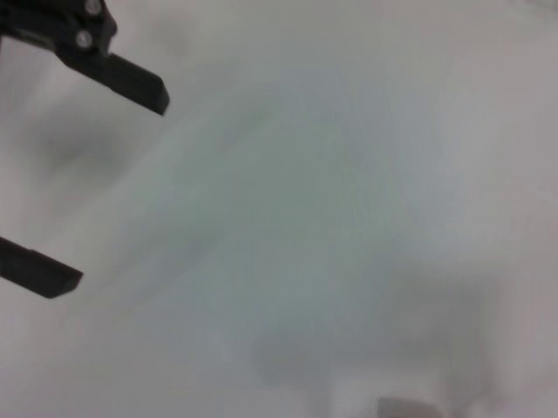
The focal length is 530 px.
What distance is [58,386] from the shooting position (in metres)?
0.243

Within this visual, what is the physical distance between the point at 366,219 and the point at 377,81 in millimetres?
59

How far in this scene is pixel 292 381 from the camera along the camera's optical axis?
0.220m

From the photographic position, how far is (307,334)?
22.1 cm

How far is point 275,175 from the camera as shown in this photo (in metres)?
0.232

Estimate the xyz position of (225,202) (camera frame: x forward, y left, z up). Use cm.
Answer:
(23.6, 2.7, 0.3)

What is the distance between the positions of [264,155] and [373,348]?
94 millimetres

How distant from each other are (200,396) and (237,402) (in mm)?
17

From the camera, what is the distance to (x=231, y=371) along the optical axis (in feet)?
0.741

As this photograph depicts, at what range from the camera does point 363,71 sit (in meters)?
0.229

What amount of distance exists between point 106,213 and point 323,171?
104 millimetres

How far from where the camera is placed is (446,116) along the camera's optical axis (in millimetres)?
218

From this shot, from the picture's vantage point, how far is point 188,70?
249mm

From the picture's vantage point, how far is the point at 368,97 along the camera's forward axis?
0.745 ft

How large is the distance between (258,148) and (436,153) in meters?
0.076

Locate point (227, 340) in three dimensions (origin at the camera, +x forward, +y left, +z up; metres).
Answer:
(0.228, 0.025, -0.056)

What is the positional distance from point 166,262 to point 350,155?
9.5 cm

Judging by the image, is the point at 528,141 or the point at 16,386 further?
the point at 16,386

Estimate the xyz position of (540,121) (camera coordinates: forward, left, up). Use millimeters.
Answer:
(210, -101, 35)

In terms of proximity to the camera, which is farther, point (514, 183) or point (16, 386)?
point (16, 386)
